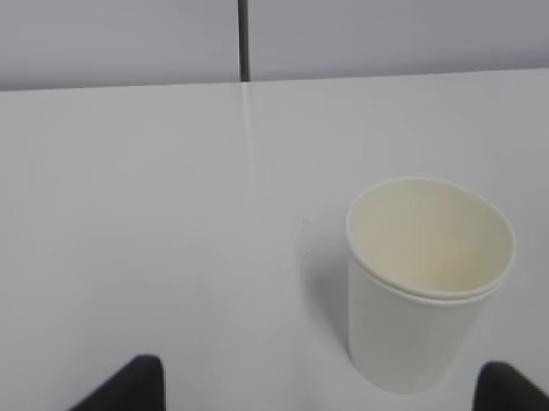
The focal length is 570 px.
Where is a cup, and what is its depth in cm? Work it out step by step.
Position in the image: (432, 246)
Opposite edges: (430, 179), (430, 386)
Size in the image = 386 - 179 = 207 px
True size ≈ 9.8 cm
Depth = focal length * true size / size in the image = 570 * 9.8 / 207 = 27.0 cm
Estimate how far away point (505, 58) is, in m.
0.546
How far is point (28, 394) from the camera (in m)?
0.265
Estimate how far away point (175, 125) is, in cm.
43.4
